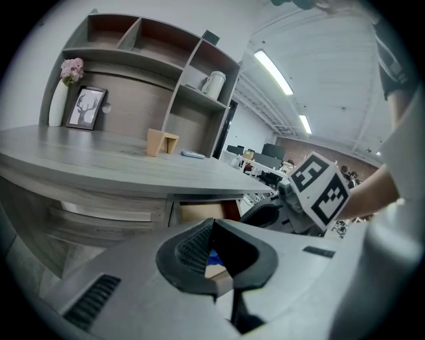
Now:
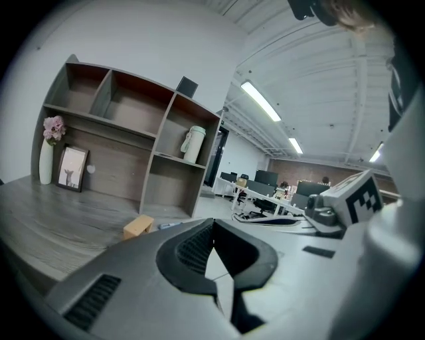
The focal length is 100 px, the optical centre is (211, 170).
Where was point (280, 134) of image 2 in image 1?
[290, 110]
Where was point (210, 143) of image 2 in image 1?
[228, 90]
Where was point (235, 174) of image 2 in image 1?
[242, 148]
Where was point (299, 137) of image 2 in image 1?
[309, 116]
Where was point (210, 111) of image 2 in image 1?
[231, 59]
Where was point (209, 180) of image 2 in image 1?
[215, 153]
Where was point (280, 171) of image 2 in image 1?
[287, 150]
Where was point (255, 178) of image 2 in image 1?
[263, 151]
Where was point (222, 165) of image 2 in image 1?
[228, 139]
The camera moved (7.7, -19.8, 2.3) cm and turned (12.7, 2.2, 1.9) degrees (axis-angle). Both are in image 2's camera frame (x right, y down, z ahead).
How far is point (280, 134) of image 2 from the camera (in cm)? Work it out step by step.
Same point in image 1: (290, 110)
Lens distortion: too large to triangulate
Depth by eye ≈ 298.0 cm
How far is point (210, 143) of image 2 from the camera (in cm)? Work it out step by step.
Same point in image 1: (228, 90)
Lens distortion: too large to triangulate
Depth by eye ≈ 51.2 cm
